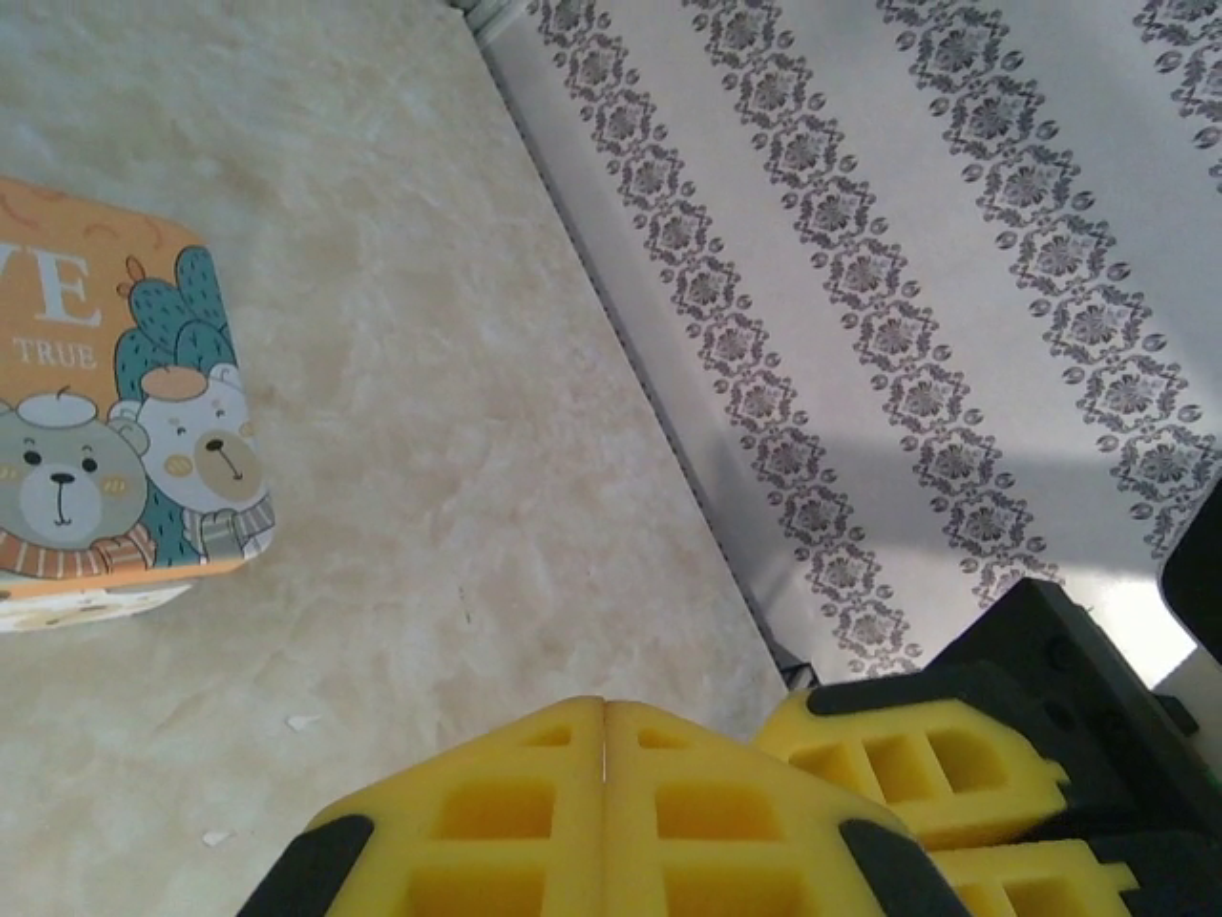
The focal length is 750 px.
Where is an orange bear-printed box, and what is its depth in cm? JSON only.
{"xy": [134, 488], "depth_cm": 22.3}
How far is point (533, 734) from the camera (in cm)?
8.1
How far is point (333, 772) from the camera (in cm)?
31.4
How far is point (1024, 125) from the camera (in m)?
0.570
